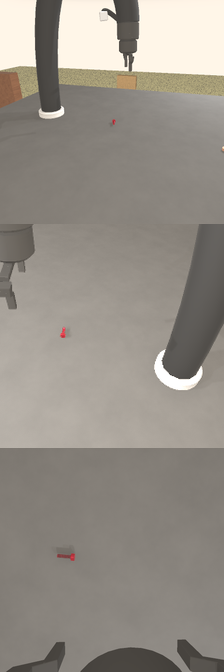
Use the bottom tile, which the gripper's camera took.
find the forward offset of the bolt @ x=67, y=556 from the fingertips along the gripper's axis 15.8 centimeters.
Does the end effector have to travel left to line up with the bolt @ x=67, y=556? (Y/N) Y.
